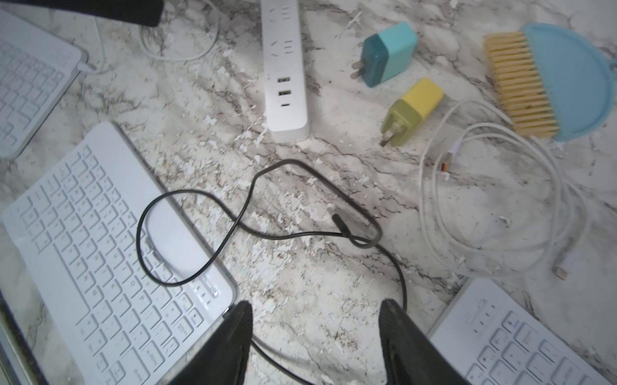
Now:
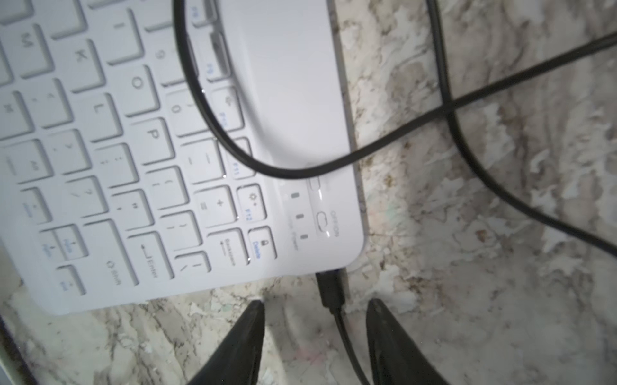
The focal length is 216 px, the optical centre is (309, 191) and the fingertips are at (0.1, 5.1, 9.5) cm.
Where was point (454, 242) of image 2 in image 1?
[272, 265]
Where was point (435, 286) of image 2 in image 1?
[277, 289]
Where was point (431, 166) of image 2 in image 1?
[246, 244]
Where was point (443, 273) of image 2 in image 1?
[276, 281]
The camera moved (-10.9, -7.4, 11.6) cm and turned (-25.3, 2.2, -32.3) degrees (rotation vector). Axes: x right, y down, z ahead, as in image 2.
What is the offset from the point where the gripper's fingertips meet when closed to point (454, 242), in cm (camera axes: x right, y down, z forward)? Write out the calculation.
Match in image 1: (272, 265)
Lens distortion: small
With the camera's turn undone = (272, 265) rotated by (25.3, -2.2, 32.3) degrees = (258, 139)
Parallax in x = 258 - 454 = -196 px
Pixels from centre = 258 - 309 = -51 px
Depth = (focal length · move right - pixels from centre · move ahead) / parallax = (216 · (-10.9) - (-51) · 11.6) / (-196) = (-2354.4 - (-591.6)) / (-196) = -1762.8 / (-196) = 9.0 cm
Right of the camera = (x - centre x) · depth / focal length = (454 - 309) · 9.0 / 216 = 6.0 cm
Down from the camera = (y - centre y) · depth / focal length = (242 - 191) · 9.0 / 216 = 2.1 cm
From the fingertips = (right, down, depth) - fingertips = (6.0, 2.1, 9.0) - (0.1, 5.1, 9.5) = (5.9, -3.0, -0.5) cm
Would the fingertips close on that exact spot? no
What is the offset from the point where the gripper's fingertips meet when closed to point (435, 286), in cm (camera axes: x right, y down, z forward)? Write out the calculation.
Match in image 1: (277, 289)
Lens distortion: small
With the camera's turn undone = (277, 289) rotated by (25.3, -2.2, 32.3) degrees = (252, 161)
Parallax in x = 252 - 435 = -183 px
Pixels from centre = 252 - 309 = -57 px
Depth = (focal length · move right - pixels from centre · move ahead) / parallax = (216 · (-10.9) - (-57) · 11.6) / (-183) = (-2354.4 - (-661.2)) / (-183) = -1693.2 / (-183) = 9.3 cm
Right of the camera ≈ 5.4 cm
Down from the camera ≈ 3.8 cm
From the fingertips = (right, down, depth) - fingertips = (5.4, 3.8, 9.3) - (0.1, 5.1, 9.5) = (5.3, -1.3, -0.2) cm
Would the fingertips close on that exact spot? no
